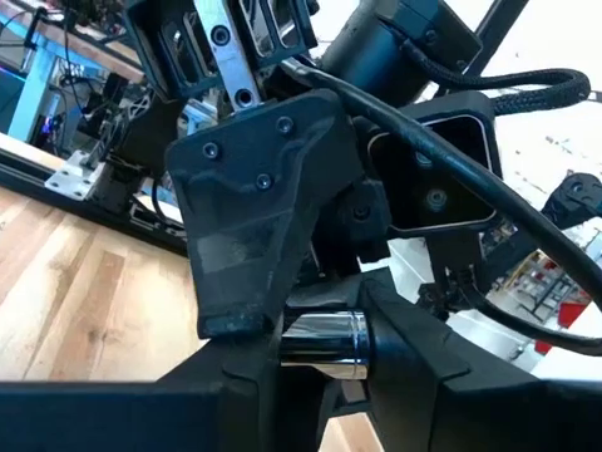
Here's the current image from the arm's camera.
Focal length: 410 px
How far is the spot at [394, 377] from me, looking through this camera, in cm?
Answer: 7.9 cm from the camera.
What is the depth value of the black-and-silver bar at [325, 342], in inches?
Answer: I'd say 3.6 in.
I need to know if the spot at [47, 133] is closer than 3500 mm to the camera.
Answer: yes
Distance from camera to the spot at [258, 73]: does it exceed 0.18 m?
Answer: no
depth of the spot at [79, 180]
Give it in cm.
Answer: Roughly 58.3 cm from the viewpoint.
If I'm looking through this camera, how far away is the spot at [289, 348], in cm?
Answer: The spot at [289, 348] sits about 9.2 cm away.
